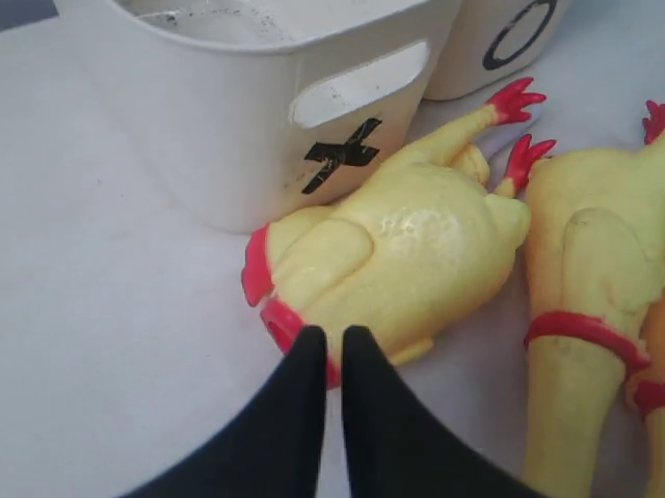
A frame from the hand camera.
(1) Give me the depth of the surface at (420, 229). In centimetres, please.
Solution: around 23.1 centimetres
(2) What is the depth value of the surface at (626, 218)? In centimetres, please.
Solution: around 24.5 centimetres
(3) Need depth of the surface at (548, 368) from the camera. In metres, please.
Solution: around 0.233 metres
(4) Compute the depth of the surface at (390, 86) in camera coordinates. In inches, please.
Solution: around 10.3 inches
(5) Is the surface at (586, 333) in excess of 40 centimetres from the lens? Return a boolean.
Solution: false
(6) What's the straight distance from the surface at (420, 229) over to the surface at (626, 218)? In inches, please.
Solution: around 4.0 inches
